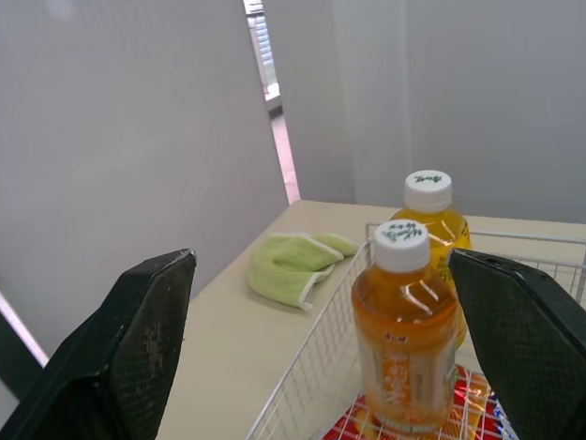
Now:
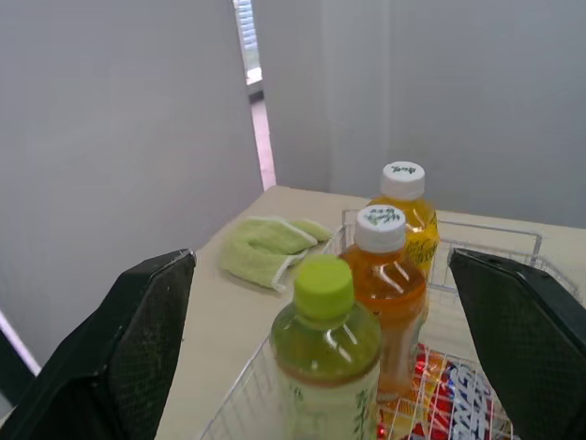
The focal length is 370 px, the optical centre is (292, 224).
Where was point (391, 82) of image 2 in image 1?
[413, 87]
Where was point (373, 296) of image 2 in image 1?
[399, 320]
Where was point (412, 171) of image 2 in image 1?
[437, 180]
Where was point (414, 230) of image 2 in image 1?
[445, 243]
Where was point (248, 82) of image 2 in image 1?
[268, 97]
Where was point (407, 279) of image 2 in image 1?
[436, 298]
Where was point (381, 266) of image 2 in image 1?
[406, 287]
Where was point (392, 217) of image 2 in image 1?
[413, 232]
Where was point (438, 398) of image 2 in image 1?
[484, 431]
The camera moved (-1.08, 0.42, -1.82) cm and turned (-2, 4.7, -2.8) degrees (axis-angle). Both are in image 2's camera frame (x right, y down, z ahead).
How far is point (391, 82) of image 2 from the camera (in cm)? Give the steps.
Same point in image 1: (413, 87)
Lens distortion: small
Without the rotation = (413, 87) rotated by (2, -4.7, 2.8) degrees = (388, 81)
Shift in x = 388 − 391 = -3 px, too small to triangulate
Estimated depth ≈ 88.7 cm
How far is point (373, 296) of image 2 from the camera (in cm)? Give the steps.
Same point in image 1: (399, 320)
Lens distortion: small
Without the rotation = (399, 320) rotated by (2, -4.7, 2.8) degrees = (362, 309)
Shift in y = 309 − 296 = 13 px
Pixels from centre = 309 − 224 = 85 px
Depth = (focal length × move down − pixels from centre × move ahead) ÷ shift = (370 × 0.42 − 85 × (-1.82)) ÷ 13 = (155.4 − (-154.7)) ÷ 13 = 310.1 ÷ 13 = 23.9 cm
